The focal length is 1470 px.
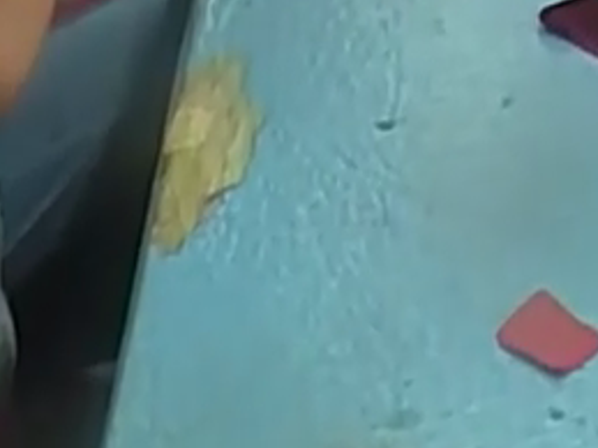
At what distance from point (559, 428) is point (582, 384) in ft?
0.09

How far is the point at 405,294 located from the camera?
0.55 metres

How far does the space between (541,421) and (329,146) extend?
0.20 meters

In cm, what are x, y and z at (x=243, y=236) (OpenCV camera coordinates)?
(-2.2, 0.5, 57.9)

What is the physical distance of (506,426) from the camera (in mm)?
480

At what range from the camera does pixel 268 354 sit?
51.4cm

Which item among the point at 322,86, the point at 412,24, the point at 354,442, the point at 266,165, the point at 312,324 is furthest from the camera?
the point at 412,24

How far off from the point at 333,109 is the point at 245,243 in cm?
12.5

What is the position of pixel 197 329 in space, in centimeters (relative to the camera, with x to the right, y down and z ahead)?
(-3.7, 3.8, 53.2)

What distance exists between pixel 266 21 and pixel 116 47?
21.1 cm

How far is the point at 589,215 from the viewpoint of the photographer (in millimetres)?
592

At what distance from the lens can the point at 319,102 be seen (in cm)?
68.5

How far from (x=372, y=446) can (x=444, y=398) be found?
1.50 inches

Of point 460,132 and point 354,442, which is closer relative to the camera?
point 354,442

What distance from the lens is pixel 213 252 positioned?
56.9 cm

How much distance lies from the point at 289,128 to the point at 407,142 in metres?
0.05

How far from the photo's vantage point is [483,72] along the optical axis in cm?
73.2

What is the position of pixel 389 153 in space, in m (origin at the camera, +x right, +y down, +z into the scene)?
(0.040, -0.031, 0.649)

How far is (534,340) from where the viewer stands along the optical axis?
0.52m

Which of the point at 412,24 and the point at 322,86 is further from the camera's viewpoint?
the point at 412,24

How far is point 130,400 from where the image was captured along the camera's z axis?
0.49 m

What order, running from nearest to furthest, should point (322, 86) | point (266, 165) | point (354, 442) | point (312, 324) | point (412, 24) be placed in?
point (354, 442) → point (312, 324) → point (266, 165) → point (322, 86) → point (412, 24)

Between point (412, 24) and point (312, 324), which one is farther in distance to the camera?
point (412, 24)
